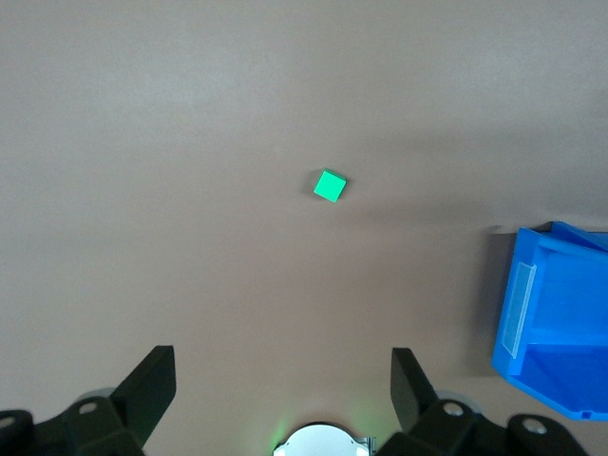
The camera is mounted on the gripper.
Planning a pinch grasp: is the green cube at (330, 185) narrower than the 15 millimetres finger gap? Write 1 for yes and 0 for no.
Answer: 0
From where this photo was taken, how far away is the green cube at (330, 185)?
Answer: 53.0 centimetres
